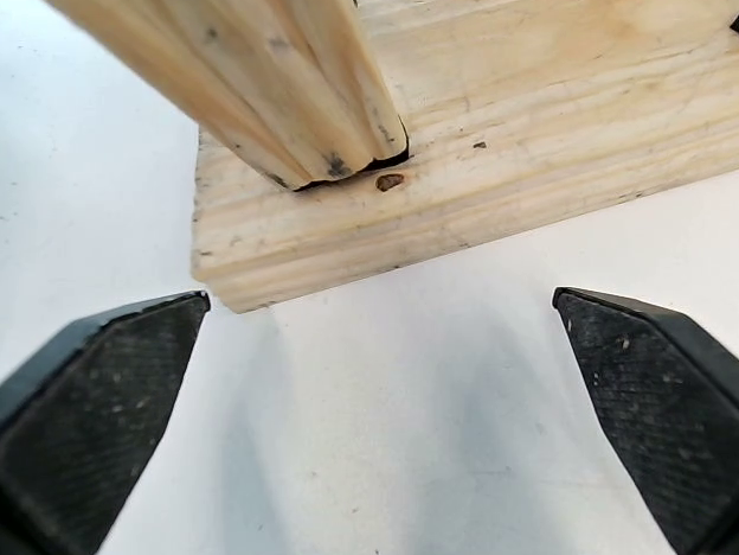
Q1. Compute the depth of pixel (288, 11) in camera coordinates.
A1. about 6.7 cm

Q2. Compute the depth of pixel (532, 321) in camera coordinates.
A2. about 10.8 cm

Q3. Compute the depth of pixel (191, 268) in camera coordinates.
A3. about 10.7 cm

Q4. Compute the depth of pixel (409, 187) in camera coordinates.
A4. about 10.7 cm

